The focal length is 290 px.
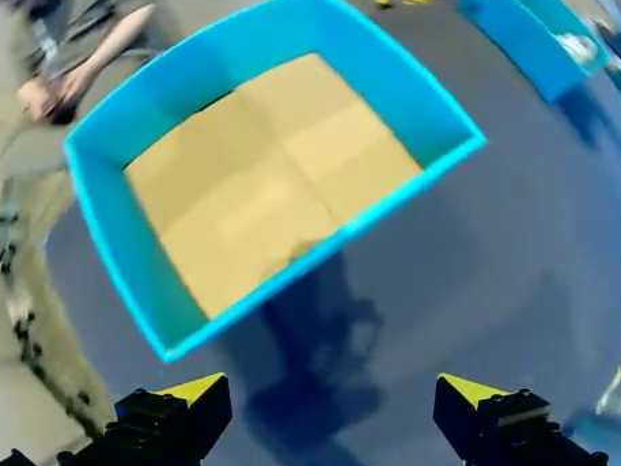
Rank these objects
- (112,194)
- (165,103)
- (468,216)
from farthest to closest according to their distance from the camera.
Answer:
(468,216), (165,103), (112,194)

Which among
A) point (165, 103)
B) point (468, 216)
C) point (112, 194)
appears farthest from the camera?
point (468, 216)

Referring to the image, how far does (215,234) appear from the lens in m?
0.36

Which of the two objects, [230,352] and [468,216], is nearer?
[230,352]

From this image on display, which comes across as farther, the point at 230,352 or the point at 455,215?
the point at 455,215

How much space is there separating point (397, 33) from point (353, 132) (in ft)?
0.87

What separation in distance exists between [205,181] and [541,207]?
0.54m

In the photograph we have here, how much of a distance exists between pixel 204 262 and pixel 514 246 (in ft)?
1.50

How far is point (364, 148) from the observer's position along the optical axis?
38.5cm

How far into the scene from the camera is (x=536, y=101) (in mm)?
424

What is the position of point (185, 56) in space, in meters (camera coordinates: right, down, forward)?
(-0.156, -0.221, 0.281)

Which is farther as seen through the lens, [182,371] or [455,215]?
[455,215]

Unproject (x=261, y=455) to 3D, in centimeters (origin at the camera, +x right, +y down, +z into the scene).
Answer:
(-7.9, 31.4, 31.7)

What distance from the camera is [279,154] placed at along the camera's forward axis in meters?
0.38

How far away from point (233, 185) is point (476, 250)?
35.3 centimetres

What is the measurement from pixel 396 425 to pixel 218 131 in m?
0.49

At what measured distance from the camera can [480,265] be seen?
0.36 meters

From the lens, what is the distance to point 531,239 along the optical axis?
37.2cm

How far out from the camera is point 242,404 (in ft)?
1.08

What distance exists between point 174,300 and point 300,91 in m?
0.33

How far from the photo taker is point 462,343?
1.132ft

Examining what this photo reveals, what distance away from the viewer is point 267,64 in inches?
15.18

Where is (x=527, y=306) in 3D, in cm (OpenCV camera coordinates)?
(34.8, 10.8, 35.3)
